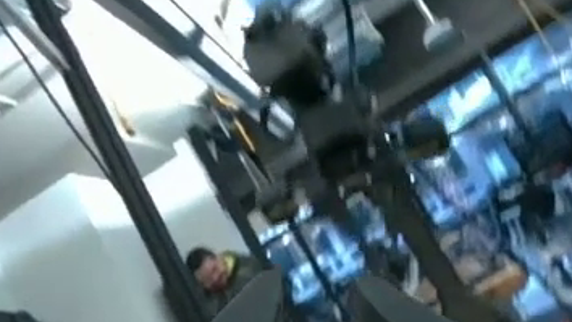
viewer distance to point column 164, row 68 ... 3.61 m
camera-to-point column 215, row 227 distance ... 3.91 m
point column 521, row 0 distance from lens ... 4.21 m
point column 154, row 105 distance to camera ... 3.93 m
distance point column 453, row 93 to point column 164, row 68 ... 2.26 m
